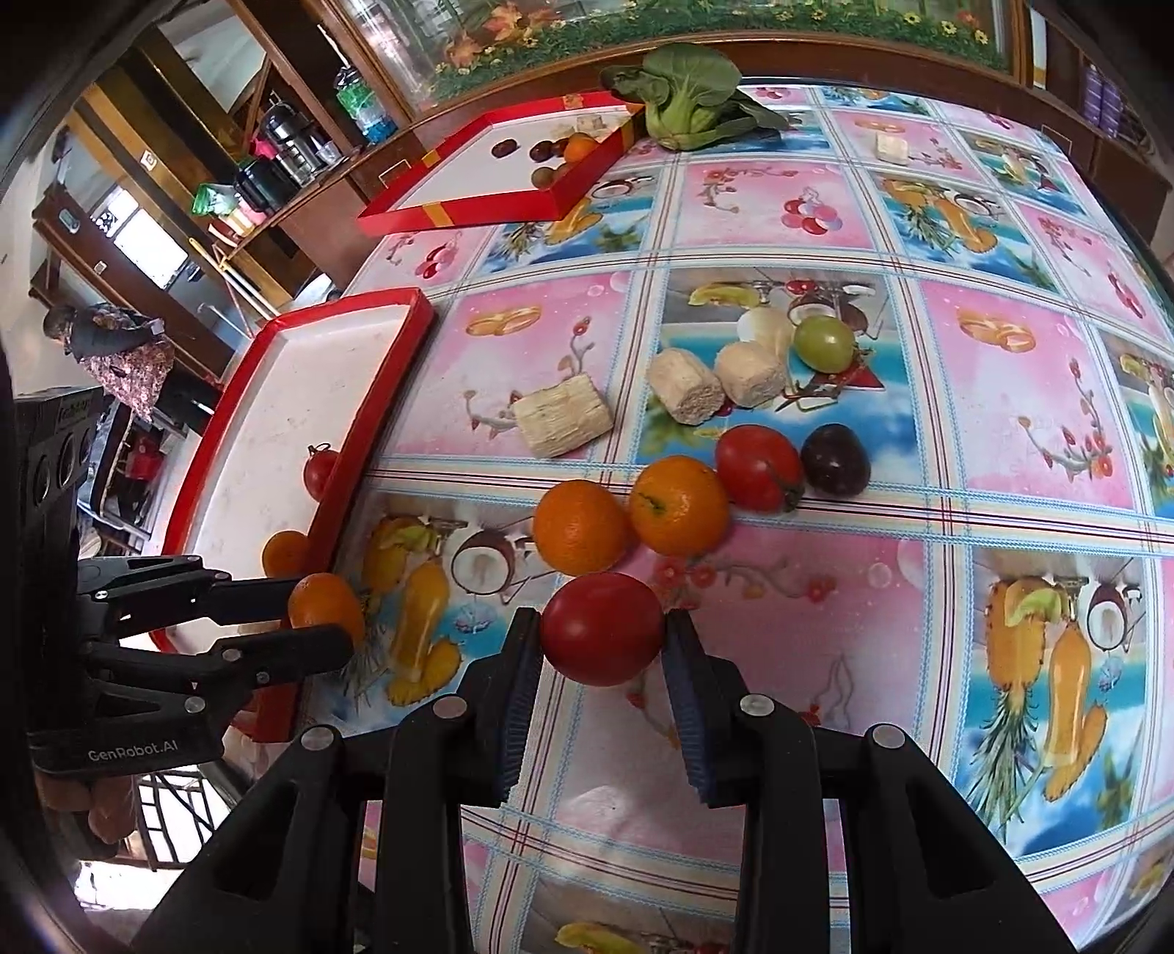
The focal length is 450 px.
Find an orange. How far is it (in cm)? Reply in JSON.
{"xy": [679, 505], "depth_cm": 14.4}
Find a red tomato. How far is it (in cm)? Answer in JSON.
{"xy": [605, 621], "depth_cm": 10.4}
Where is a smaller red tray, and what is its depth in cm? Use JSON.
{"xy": [519, 203], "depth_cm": 28.5}
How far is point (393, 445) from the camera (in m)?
0.245
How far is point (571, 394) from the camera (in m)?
0.182
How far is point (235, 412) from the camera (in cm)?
29.4
